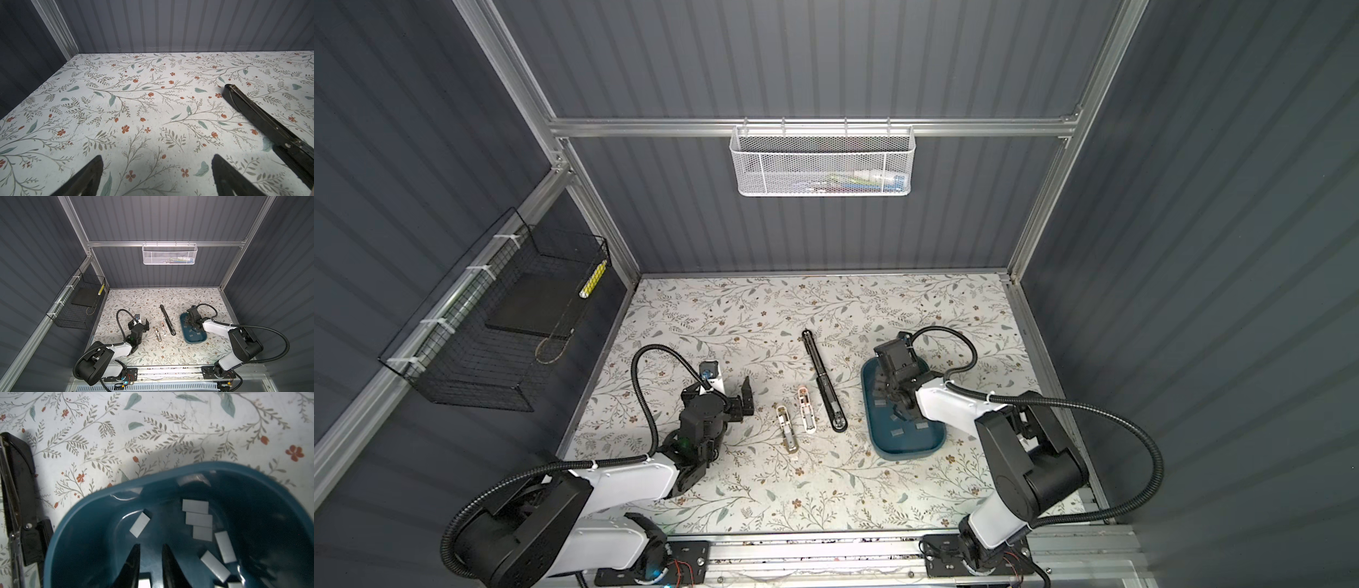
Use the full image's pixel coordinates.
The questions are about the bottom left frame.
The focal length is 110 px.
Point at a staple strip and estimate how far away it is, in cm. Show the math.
Position in the image: (139, 525)
Endpoints: (133, 534), (146, 515)
Apparent size = √((146 - 133)² + (534 - 515)²) = 23 px
Real size ≈ 2.6 cm
Depth = focal length · real size / apparent size = 110 · 2.6 / 23 = 12.4 cm
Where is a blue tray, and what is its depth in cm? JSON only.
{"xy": [85, 514], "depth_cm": 8.8}
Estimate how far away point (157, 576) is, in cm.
12.0
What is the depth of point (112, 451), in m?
0.159
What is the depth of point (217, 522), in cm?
11.8
